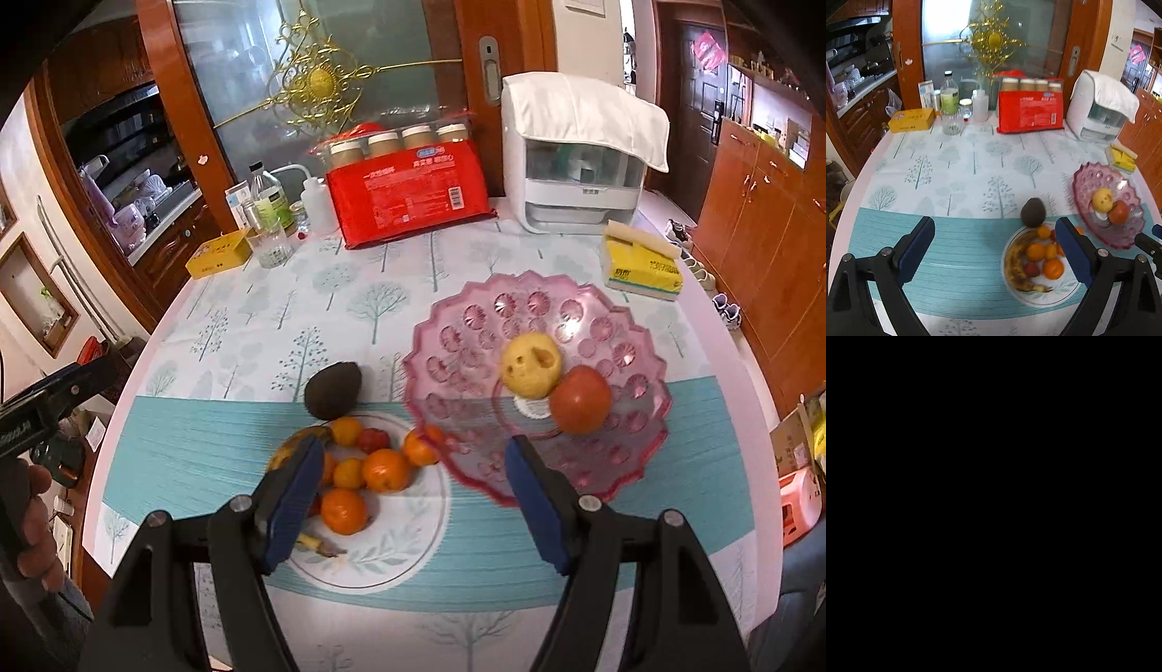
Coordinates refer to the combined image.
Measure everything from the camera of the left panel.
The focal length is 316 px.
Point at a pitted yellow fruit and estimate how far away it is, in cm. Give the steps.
Pixel: (532, 365)
Edge pixels: (525, 400), (536, 331)
Span in pixels = sqrt((536 - 525)^2 + (400 - 331)^2) = 70 px
Real span: about 7.1 cm
Depth = focal length * real span / span in pixels = 316 * 7.1 / 70 = 32.1 cm
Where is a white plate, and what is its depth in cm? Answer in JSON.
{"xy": [409, 549], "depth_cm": 26.1}
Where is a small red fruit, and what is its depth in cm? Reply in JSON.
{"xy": [373, 440], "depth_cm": 30.6}
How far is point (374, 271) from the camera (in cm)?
52.0
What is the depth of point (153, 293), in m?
1.111
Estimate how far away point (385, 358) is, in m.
0.403
